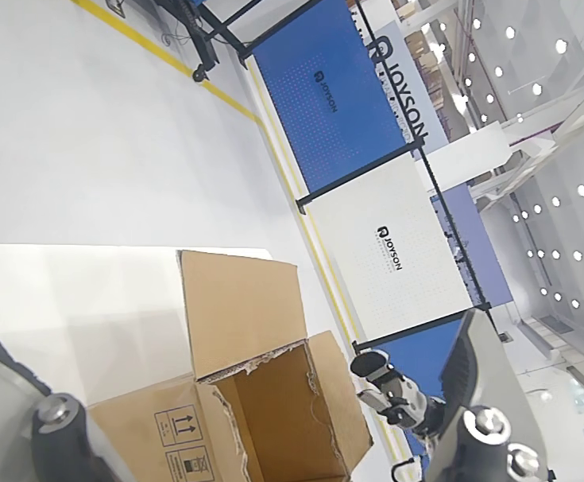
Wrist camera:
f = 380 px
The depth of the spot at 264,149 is 3.3 m.
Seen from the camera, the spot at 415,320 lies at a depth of 3.1 m.
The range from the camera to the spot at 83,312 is 0.4 m.
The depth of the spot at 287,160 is 3.5 m.
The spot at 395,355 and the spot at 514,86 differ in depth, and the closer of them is the spot at 395,355.
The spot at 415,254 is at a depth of 3.1 m.
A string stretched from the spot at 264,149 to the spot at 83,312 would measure 3.0 m.
